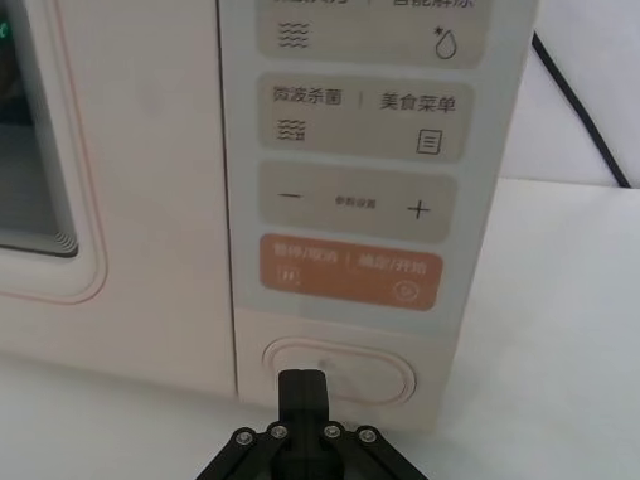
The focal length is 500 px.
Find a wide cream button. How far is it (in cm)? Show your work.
Pixel: (359, 371)
Edge pixels: (262, 359), (415, 385)
Apparent size = √((415 - 262)² + (385 - 359)²) = 155 px
Physical size ≈ 5.7 cm
Depth = focal length × physical size / apparent size = 500 × 5.7 / 155 = 18.4 cm
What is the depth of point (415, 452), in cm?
20.6
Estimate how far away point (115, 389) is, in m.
0.232
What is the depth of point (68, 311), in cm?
20.8
